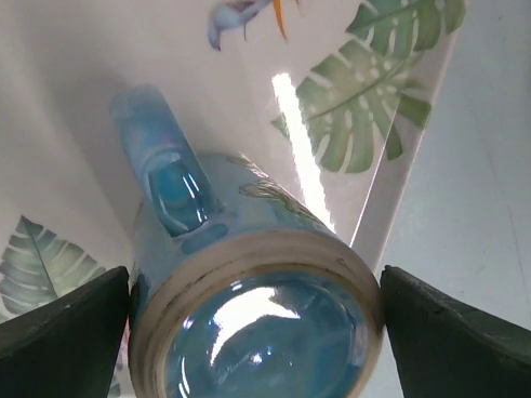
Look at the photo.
Query: Of the leaf-print tray at pixel x=303, y=70 and the mug at pixel x=254, y=343, which is nearer to your fingertips?
Result: the mug
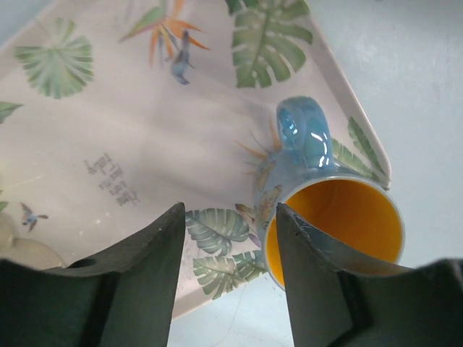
Query: Of the tray at pixel x=139, y=103 and the mug handle at pixel x=304, y=135, which is nearer to your fingertips?
Result: the mug handle
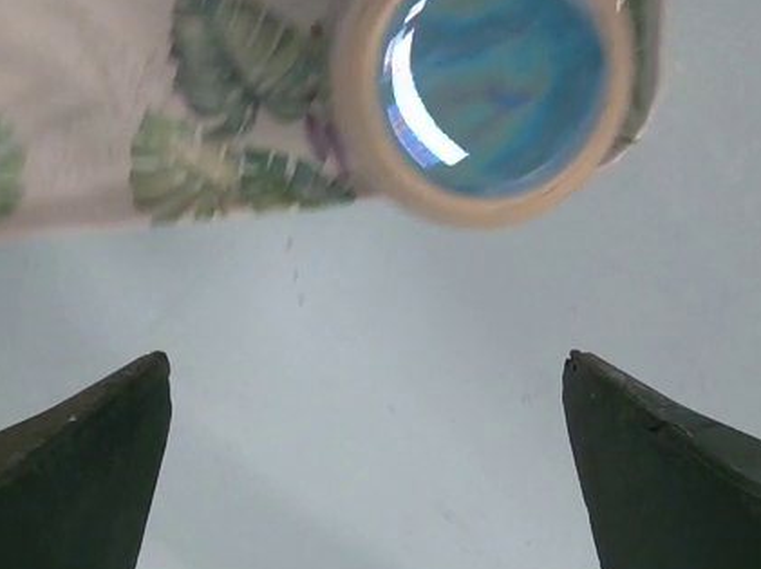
Query: Of the blue butterfly mug at pixel x=483, y=51 and the leaf-print tray at pixel x=134, y=2, which is nearer to your fingertips?
Result: the blue butterfly mug
